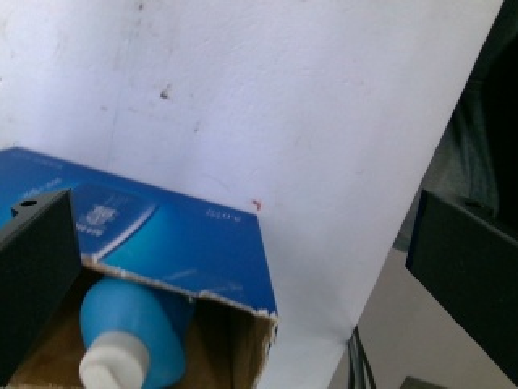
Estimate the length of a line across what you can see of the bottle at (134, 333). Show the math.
Actual span ≈ 5.8 cm
Endpoints: (83, 333), (183, 333)
Apparent span = 183 − 83 = 100 px
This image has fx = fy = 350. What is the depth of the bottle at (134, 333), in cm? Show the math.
Depth = focal length × actual span / apparent span = 350 × 5.8 / 100 = 20.3 cm
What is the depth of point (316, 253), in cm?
35.6
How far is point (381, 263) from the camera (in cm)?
35.7
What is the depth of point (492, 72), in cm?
38.0
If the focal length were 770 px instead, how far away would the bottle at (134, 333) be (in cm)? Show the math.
Depth = focal length × actual span / apparent span = 770 × 5.8 / 100 = 44.7 cm
